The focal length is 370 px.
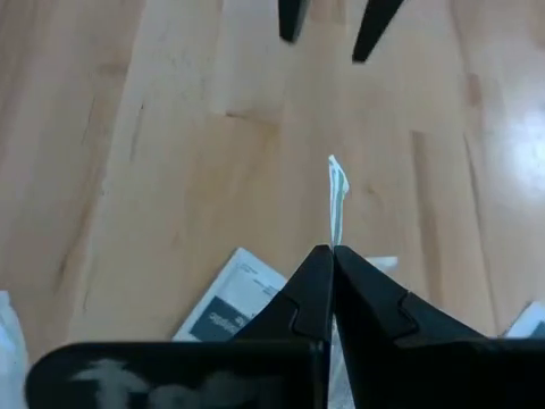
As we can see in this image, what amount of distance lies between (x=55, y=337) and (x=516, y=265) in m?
0.25

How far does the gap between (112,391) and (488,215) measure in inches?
9.74

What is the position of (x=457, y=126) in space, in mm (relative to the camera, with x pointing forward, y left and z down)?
(250, -131, -55)

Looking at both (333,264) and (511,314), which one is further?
(511,314)

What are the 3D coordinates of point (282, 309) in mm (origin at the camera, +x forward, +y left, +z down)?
(68, -2, 19)

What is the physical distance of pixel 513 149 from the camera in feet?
0.83

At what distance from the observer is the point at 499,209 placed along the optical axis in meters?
0.23

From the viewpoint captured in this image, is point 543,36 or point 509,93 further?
point 543,36

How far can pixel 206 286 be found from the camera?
18.0cm

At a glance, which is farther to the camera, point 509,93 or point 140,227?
point 509,93

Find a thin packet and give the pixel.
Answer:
[337, 205]

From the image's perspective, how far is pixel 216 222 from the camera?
0.19 metres

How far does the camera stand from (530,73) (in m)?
0.29

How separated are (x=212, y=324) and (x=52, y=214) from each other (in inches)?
3.50

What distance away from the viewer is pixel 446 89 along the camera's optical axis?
0.26 metres

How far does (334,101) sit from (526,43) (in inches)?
8.19

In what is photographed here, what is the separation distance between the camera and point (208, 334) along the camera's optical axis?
171 millimetres

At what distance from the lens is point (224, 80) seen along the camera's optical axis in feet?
0.73
